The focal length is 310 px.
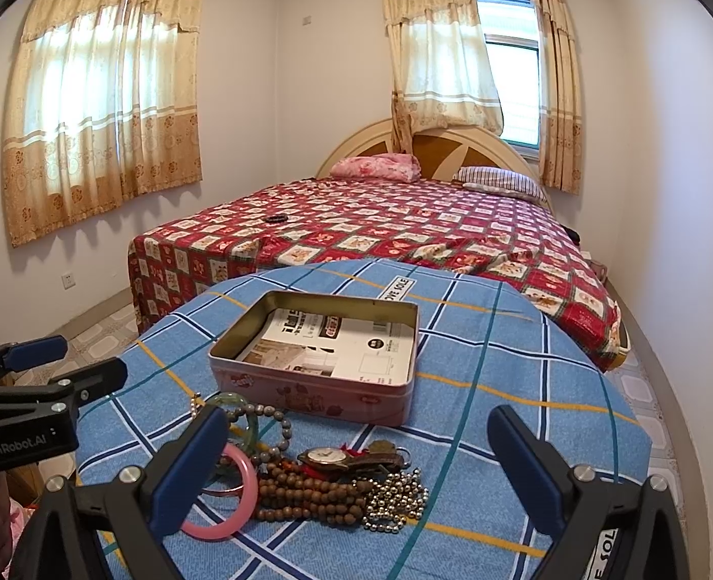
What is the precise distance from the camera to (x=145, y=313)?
46.21 inches

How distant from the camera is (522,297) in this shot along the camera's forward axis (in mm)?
449

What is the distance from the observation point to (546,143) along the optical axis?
177.0 cm

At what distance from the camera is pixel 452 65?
182.8 cm

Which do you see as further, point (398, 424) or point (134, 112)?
point (134, 112)

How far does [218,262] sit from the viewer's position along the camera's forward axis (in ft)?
2.614

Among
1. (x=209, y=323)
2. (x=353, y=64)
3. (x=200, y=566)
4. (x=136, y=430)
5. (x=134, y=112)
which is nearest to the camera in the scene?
(x=200, y=566)

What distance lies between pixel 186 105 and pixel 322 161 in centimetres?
130.7

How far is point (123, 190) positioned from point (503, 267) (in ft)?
6.766

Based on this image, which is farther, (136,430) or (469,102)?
(469,102)

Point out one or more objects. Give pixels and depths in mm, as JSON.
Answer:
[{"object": "wristwatch", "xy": [327, 455], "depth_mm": 216}]

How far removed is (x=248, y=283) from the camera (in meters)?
0.504

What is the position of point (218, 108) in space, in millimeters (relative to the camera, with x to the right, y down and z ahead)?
(-1090, -1481, 2017)

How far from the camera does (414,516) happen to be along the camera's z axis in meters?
0.173

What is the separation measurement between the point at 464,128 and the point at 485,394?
230.1 centimetres

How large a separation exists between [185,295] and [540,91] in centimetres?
254.4

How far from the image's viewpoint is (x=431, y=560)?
136 mm

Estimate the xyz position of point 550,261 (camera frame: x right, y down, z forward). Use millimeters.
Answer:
(496, -84, 688)
